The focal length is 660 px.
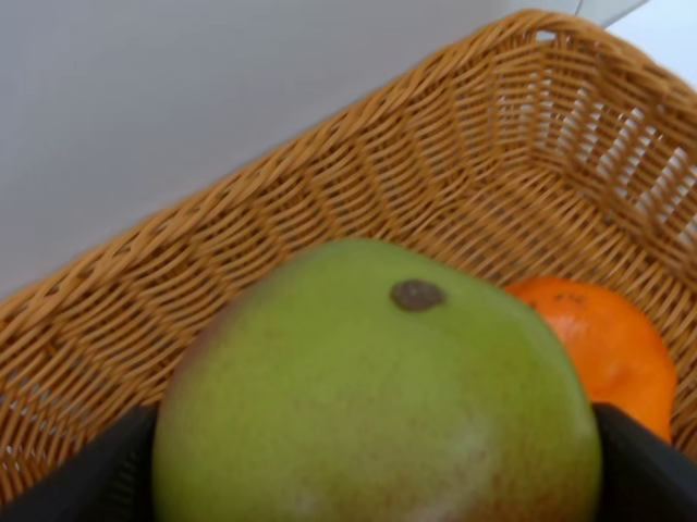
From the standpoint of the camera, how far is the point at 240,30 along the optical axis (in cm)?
20.4

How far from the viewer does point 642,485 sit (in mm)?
95

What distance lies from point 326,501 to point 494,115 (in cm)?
22.9

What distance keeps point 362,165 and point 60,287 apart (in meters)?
0.115

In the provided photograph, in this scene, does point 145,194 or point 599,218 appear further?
point 599,218

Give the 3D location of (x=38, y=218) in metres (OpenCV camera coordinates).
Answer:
(-0.097, -0.014, 0.203)

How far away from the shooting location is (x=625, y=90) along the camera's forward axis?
0.259m

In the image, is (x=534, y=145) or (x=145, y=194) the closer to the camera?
(x=145, y=194)

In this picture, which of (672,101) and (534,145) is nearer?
(672,101)

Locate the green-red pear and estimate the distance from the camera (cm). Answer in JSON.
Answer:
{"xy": [376, 404], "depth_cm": 8.5}

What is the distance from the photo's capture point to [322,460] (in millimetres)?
82

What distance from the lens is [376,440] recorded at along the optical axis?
0.083 metres

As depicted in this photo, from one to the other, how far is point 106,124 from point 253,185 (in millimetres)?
53

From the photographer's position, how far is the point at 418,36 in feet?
0.846

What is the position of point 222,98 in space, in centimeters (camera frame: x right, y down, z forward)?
(-4.4, -5.5, 21.7)

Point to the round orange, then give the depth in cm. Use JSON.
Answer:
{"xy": [604, 343], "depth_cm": 19.8}

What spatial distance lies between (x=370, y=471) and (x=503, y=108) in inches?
9.03

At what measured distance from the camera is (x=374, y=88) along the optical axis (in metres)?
0.260

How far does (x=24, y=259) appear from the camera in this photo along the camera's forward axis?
0.210m
